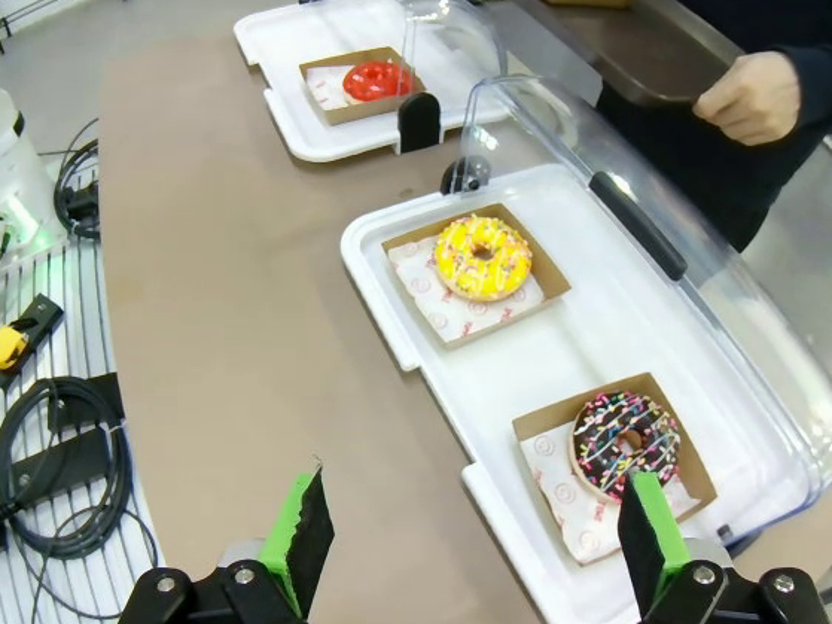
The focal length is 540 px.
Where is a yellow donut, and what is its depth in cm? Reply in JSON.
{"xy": [484, 258], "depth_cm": 52.0}
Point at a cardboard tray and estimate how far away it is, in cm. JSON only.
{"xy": [546, 273], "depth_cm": 52.6}
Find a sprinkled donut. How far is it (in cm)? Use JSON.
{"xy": [622, 429], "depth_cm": 42.5}
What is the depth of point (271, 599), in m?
0.084
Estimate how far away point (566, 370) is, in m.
0.493
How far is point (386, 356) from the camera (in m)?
0.487
